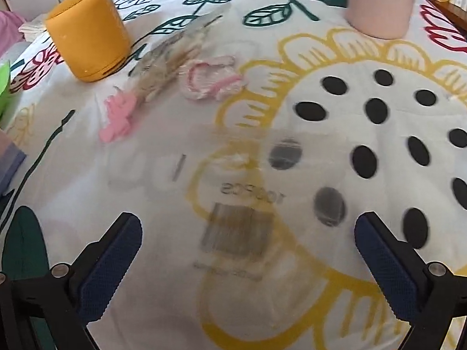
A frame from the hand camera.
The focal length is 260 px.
1. Tell me the distance from the viewpoint to the pink bow. Answer in meters.
0.168 metres
2. Hey, how wide's the pink scrunchie in meters?
0.047 metres
3. Checking: how far is the flowered cloth from my camera right now in meters?
0.101 metres
4. How far does the pink scrunchie lie from the point of view of this shot in meters?
0.184 metres
